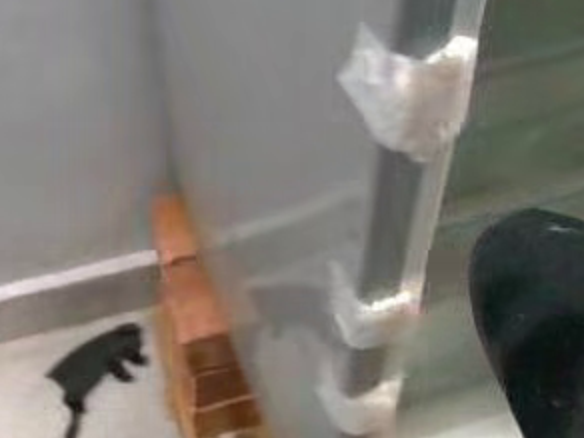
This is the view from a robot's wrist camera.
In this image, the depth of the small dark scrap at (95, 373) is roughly thirty-six inches.
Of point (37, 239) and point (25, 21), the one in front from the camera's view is point (25, 21).
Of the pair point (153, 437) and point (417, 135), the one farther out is point (153, 437).
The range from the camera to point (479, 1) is eleven inches.
